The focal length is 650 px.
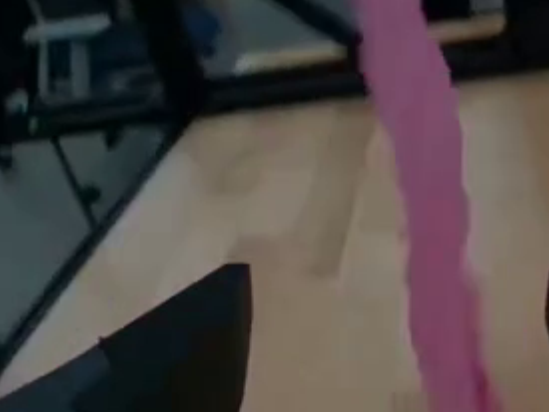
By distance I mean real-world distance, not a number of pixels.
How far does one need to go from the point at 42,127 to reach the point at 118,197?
233 millimetres

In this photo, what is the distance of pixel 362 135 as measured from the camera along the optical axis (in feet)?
1.869

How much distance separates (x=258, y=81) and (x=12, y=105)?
0.296 metres

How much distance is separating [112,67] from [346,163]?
1719 millimetres

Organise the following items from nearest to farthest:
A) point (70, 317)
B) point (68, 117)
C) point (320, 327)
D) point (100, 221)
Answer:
point (320, 327), point (70, 317), point (100, 221), point (68, 117)

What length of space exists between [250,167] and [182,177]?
6.4 centimetres

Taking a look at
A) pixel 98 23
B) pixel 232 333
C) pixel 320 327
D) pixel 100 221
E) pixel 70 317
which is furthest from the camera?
pixel 98 23

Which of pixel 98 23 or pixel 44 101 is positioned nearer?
pixel 44 101

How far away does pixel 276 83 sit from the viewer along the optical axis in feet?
2.267

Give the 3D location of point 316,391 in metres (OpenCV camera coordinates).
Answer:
(0.023, 0.095, 0.338)

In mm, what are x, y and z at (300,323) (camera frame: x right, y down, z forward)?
(16, 68, 385)

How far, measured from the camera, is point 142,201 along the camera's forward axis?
0.573m

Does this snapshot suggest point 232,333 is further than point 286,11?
No

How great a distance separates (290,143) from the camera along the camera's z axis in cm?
59.2

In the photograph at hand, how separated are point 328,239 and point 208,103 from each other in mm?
302

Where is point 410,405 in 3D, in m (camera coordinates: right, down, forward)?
(0.066, 0.096, 0.313)

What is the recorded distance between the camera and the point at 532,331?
32.9 cm

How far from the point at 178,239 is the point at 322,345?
180 mm

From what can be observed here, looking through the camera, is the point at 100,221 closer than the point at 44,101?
Yes

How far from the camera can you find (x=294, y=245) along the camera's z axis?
1.491 ft

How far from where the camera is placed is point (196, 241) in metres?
0.496

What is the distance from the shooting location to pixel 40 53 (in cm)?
205.7

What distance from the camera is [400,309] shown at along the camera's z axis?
1.209 ft
